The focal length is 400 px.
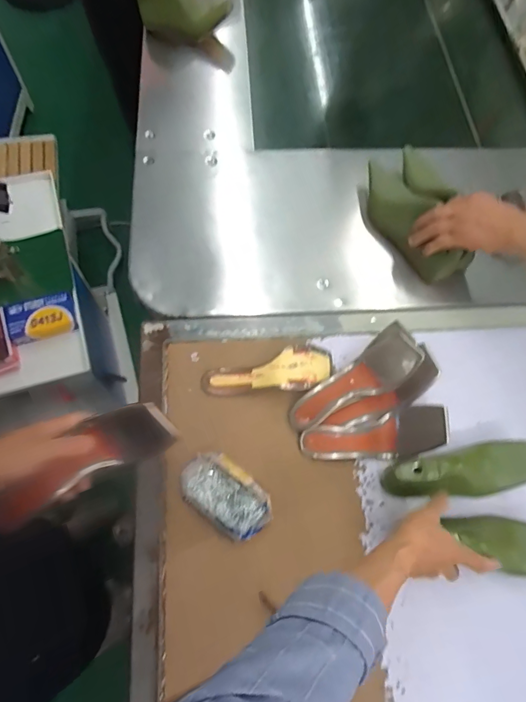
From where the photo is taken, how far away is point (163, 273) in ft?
2.426

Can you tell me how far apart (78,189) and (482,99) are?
4.681 feet

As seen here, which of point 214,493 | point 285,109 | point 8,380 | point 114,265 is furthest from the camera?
point 114,265

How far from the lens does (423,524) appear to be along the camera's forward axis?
0.464 m

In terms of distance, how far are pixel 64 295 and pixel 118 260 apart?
792mm

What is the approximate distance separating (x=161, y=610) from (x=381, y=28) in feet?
6.093

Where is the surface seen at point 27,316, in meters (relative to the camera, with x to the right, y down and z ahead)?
(-0.432, -0.061, 0.743)

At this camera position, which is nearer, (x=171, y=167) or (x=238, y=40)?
(x=171, y=167)

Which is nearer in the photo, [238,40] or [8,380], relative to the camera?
[8,380]

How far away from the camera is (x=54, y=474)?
430mm

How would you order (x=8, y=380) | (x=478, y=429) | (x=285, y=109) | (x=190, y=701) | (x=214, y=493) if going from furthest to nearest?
(x=285, y=109) > (x=8, y=380) > (x=478, y=429) > (x=214, y=493) > (x=190, y=701)

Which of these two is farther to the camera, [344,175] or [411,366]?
[344,175]

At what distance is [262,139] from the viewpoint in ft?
3.400

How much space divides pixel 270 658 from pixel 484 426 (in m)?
0.510

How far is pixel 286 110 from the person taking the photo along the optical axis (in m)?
1.025

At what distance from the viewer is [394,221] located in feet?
2.511

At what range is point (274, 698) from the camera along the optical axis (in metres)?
0.254

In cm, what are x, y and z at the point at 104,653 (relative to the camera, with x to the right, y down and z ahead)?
(-32.1, 61.2, 77.3)

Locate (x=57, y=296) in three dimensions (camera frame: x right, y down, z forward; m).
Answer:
(-0.384, -0.101, 0.760)

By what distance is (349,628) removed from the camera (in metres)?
0.311

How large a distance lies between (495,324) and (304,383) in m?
0.375

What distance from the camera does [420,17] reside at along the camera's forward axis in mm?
1405

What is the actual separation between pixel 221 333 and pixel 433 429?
1.214 ft
